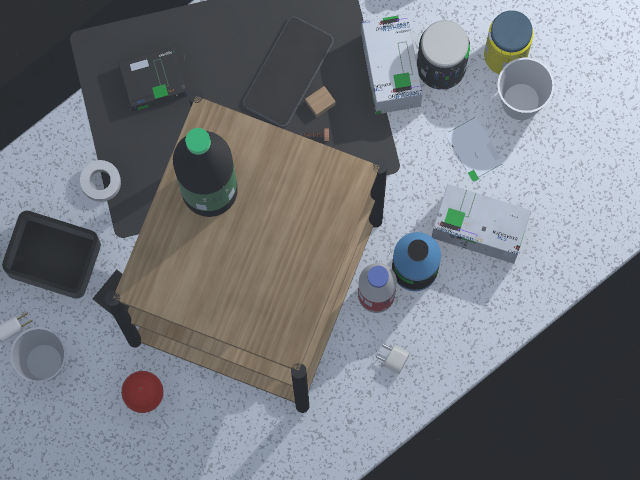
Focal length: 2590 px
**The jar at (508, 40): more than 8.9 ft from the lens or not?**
Yep

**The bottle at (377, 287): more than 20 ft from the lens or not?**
Nope

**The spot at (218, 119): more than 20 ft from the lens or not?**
Nope

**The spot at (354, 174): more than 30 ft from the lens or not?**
Nope

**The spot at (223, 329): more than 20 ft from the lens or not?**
Nope

